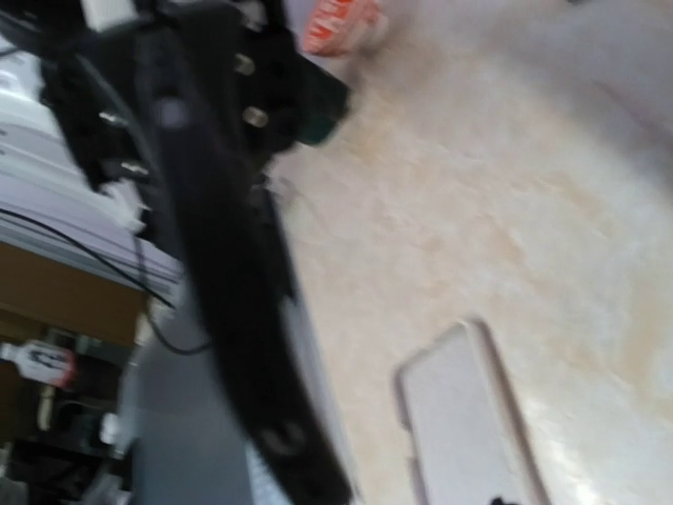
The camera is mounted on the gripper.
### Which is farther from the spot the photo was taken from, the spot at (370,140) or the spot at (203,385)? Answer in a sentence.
From the camera's viewpoint, the farther of the spot at (370,140) and the spot at (203,385) is the spot at (203,385).

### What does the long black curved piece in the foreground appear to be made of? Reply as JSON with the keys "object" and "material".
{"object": "long black curved piece", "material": "plastic"}

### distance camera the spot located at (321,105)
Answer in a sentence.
The spot located at (321,105) is at a depth of 56.2 cm.

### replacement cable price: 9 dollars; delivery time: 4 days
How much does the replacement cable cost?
The replacement cable costs 9 dollars.

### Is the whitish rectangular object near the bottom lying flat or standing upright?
It is lying flat on the pale surface.

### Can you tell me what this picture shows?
A blurry, tilted view shows a black gripper part with metal screws over a pale, marbled surface, with a flat whitish rectangular object on it, a red-orange and white item near the top, and a cluttered area with cables at the left.

